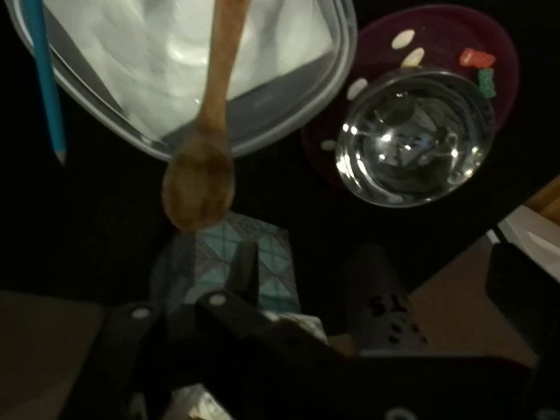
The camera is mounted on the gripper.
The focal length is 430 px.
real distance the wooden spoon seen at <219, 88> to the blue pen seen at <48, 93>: 8.5 centimetres.
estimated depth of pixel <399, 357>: 9.4 centimetres.
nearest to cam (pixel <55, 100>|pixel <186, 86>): Pixel <55, 100>.
